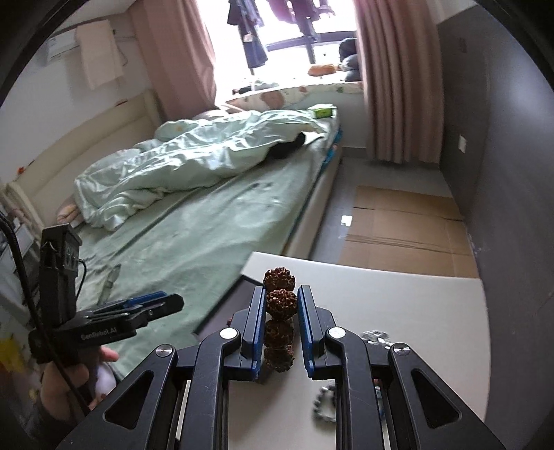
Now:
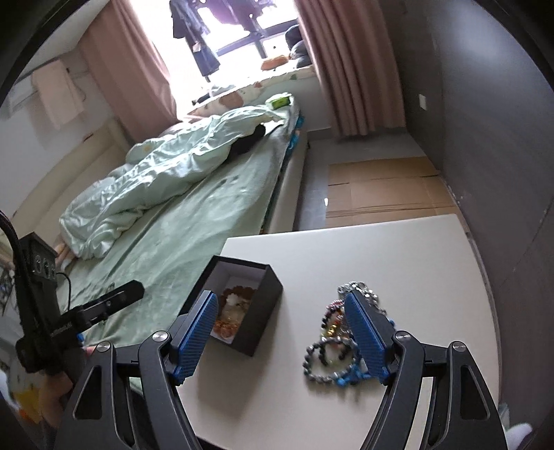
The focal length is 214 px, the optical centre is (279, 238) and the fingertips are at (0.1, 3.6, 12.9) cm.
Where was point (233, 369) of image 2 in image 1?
[241, 392]
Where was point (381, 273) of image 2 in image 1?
[400, 323]
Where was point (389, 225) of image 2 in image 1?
[414, 277]
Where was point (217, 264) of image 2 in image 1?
[244, 283]
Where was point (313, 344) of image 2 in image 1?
[328, 386]
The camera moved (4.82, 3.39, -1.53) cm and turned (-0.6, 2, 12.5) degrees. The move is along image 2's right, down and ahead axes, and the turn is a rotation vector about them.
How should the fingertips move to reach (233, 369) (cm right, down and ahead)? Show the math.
In image 1: (241, 392)
Lens distortion: too large to triangulate
Estimated depth ≈ 24.3 cm
Right of the camera ≈ -6.2 cm
Down from the camera ≈ 17.5 cm
Offset = (right, down, depth) − fingertips = (-6.2, 17.5, 24.3) − (0.1, 3.6, 12.9) = (-6.3, 13.9, 11.4) cm
Between the fingers? no
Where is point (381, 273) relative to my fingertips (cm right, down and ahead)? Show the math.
In image 1: (400, 323)
Lens distortion: too large to triangulate
Estimated depth ≈ 26.9 cm
Right of the camera ≈ 14.0 cm
Down from the camera ≈ 4.8 cm
Offset = (right, down, depth) − fingertips = (14.0, 4.8, 26.9) − (0.1, 3.6, 12.9) = (13.9, 1.2, 14.0) cm
Between the fingers? no
